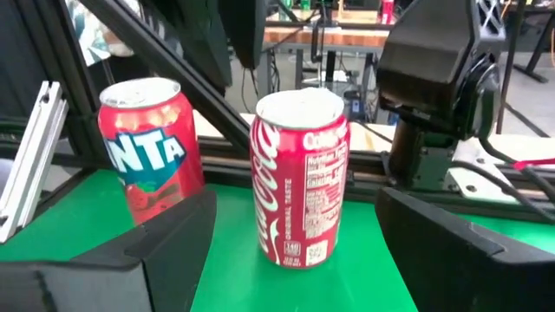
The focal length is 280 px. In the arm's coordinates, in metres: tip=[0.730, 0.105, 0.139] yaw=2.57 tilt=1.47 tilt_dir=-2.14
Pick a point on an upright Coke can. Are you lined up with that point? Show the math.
Upright Coke can: at (298, 177)
Going straight down, the gripper lands: below the picture
Offset right in the picture ≈ 0.003 m
Offset up in the picture ≈ 0.052 m
Picture right, in the arm's axes = (cos(yaw), sin(yaw)) = (cos(2.57), sin(2.57)) = (-0.841, 0.541)
Picture up, in the arm's axes = (-sin(yaw), cos(yaw)) = (-0.541, -0.841)
Move = offset right · picture right + offset up · picture up = 0.003 · (-0.841, 0.541) + 0.052 · (-0.541, -0.841) = (-0.031, -0.042) m
Target = tip + move = (0.730, 0.105) + (-0.031, -0.042) = (0.699, 0.063) m
Distance to move = √((-0.031)² + (-0.042)²) = 0.052 m
Lined up (within 0.02 m)? 0.052 ≥ 0.02, so no
